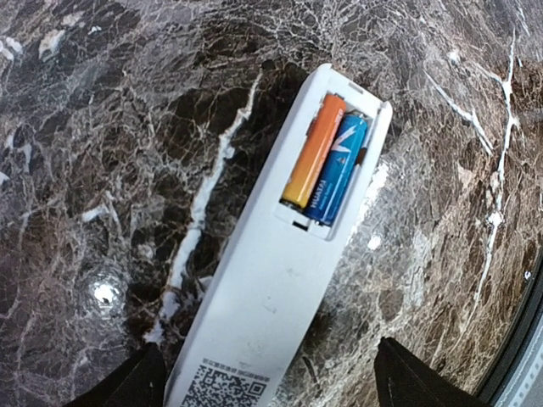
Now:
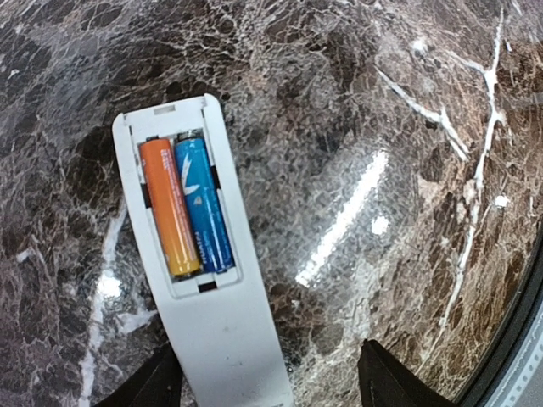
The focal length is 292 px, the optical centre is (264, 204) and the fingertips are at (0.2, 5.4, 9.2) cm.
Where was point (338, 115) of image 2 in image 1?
[399, 106]
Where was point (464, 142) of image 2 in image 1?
[489, 139]
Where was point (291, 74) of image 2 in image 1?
[363, 67]
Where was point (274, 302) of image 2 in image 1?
[351, 265]
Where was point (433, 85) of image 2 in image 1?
[465, 90]
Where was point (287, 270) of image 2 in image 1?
[362, 236]
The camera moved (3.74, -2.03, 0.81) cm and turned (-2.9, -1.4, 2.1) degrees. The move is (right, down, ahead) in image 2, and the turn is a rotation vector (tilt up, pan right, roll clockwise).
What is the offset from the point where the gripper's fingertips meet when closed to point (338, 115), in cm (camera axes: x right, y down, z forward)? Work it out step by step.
Match in image 1: (399, 106)
Lens distortion: too large to triangulate
Depth by eye ≈ 11.7 cm
Right of the camera ≈ 3.1 cm
Down from the camera ≈ -3.8 cm
Offset = (right, down, depth) − fingertips = (3.1, -3.8, 11.7) − (0.2, 5.4, 9.2) = (2.9, -9.2, 2.5) cm
Would the fingertips close on that exact spot? no
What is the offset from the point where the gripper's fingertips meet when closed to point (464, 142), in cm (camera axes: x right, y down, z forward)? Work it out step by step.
Match in image 1: (489, 139)
Lens distortion: too large to triangulate
Depth by eye ≈ 13.3 cm
Right of the camera ≈ 11.1 cm
Down from the camera ≈ -3.5 cm
Offset = (right, down, depth) − fingertips = (11.1, -3.5, 13.3) − (0.2, 5.4, 9.2) = (10.9, -8.9, 4.1) cm
Would the fingertips close on that exact spot? no
